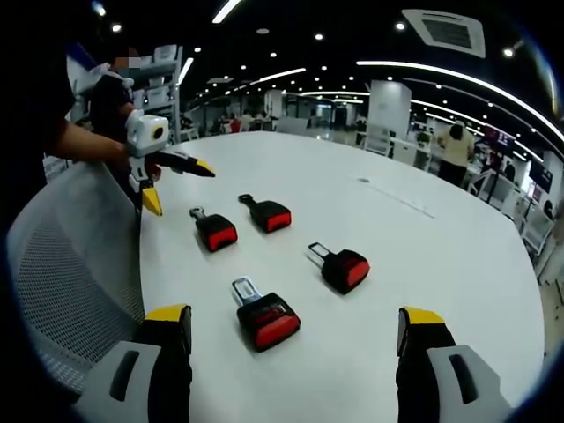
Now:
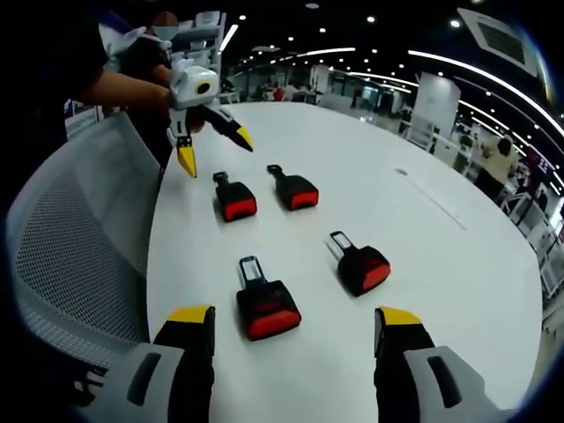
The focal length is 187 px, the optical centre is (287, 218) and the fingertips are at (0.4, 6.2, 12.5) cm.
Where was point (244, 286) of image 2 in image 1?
[241, 304]
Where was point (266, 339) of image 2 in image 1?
[272, 348]
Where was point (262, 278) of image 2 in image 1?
[256, 294]
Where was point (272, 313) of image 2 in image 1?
[272, 321]
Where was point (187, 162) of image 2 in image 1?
[151, 201]
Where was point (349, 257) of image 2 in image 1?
[329, 263]
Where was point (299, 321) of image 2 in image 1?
[298, 324]
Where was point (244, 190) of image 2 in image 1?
[223, 221]
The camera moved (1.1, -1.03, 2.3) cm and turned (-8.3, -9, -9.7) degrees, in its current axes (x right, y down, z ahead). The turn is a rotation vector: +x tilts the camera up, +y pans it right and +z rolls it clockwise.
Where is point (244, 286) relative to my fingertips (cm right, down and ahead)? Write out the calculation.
Match in image 1: (241, 304)
Lens distortion: too large to triangulate
Depth ≈ 18.7 cm
Right of the camera ≈ -4.6 cm
Down from the camera ≈ 7.3 cm
From the fingertips = (right, down, depth) - fingertips = (-4.6, 7.3, 18.7) - (0.4, 6.2, 12.5) = (-5.0, 1.1, 6.2) cm
If I closed now, would that point be between the fingertips? no
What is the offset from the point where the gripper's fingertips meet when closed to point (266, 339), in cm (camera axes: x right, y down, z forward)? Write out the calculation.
Match in image 1: (272, 348)
Lens distortion: too large to triangulate
Depth ≈ 14.6 cm
Right of the camera ≈ -2.0 cm
Down from the camera ≈ 11.2 cm
From the fingertips = (right, down, depth) - fingertips = (-2.0, 11.2, 14.6) - (0.4, 6.2, 12.5) = (-2.4, 5.0, 2.1) cm
If I closed now, would that point be between the fingertips? no
